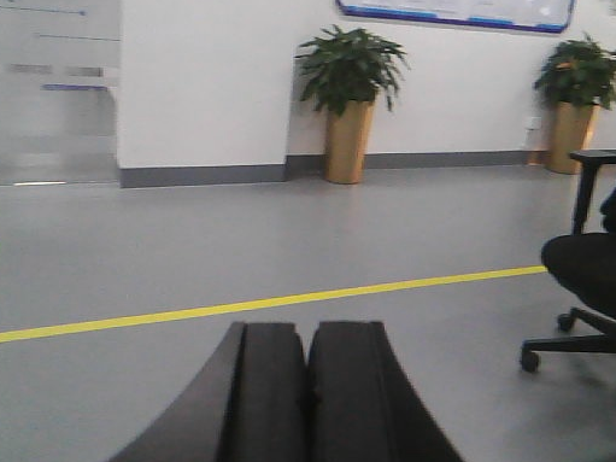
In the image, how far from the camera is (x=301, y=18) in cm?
356.3

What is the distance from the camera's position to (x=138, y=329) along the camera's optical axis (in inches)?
75.51

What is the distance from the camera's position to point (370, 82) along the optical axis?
3.471 m

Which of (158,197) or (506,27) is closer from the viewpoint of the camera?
(158,197)

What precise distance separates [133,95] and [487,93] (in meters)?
2.575

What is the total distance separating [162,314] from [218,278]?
34.1 cm

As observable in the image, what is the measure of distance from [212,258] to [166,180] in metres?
1.028

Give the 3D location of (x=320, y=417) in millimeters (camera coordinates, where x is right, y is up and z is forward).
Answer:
(2, -27, 90)

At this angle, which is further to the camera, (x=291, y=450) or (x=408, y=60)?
(x=408, y=60)

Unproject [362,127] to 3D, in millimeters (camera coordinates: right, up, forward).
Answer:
(339, 641, 3627)

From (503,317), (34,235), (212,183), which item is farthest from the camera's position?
(212,183)

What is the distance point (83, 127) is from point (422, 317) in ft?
6.662

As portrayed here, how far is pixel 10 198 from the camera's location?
292.0 cm

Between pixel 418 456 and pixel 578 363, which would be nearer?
pixel 418 456

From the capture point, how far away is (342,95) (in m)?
3.454

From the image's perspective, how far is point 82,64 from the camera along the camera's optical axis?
9.786ft

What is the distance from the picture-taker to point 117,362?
1745 mm

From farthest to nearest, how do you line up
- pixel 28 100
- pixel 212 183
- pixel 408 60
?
1. pixel 408 60
2. pixel 212 183
3. pixel 28 100

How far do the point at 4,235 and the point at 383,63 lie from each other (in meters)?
2.203

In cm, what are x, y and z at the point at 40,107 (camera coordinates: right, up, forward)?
(-136.2, 62.7, 297.4)

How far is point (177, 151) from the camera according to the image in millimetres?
3306

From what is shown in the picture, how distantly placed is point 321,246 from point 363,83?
1.234 metres

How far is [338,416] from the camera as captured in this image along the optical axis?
89 mm
